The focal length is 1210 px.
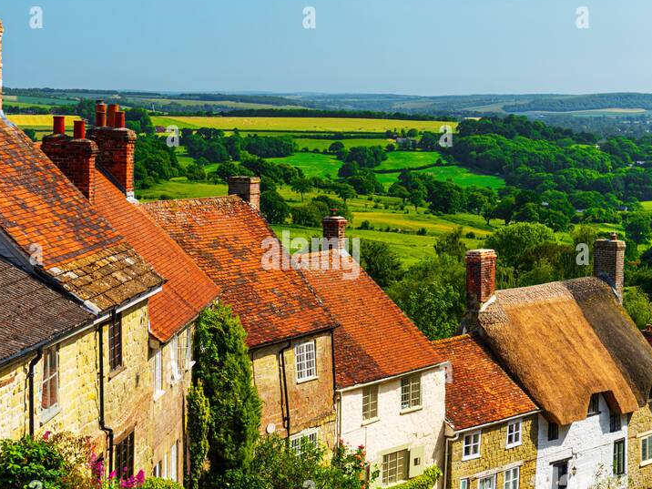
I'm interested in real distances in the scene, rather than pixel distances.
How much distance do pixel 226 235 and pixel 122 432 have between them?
11.7m

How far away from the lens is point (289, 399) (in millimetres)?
30705

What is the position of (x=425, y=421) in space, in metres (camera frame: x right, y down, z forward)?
(3.03, 5.36, 36.47)

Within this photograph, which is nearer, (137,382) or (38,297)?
(38,297)

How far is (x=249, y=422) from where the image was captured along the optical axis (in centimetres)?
2686

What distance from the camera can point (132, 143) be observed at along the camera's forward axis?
29219mm

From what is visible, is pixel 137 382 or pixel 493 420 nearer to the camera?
pixel 137 382

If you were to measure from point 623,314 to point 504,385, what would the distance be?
30.1 ft

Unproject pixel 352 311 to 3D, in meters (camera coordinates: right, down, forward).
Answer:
(0.81, 2.03, 36.30)

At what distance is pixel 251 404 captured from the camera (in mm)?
27004

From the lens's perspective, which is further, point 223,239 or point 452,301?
point 452,301

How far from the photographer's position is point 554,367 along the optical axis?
41.1 metres

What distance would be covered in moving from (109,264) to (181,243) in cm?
927

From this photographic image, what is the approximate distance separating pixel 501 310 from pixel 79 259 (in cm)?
2380

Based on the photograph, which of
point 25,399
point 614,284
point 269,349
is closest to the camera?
point 25,399

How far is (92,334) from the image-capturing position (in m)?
19.3

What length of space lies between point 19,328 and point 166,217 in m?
14.1

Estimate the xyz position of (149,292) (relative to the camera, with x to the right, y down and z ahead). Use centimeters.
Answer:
(-315, 86, 2152)

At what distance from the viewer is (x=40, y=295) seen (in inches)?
729

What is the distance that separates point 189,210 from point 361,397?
7446 millimetres

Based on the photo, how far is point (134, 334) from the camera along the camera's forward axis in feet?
70.7

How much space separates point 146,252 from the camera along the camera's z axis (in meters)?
25.9

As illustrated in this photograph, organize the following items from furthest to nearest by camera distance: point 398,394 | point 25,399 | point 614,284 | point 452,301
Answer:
point 452,301 > point 614,284 > point 398,394 > point 25,399
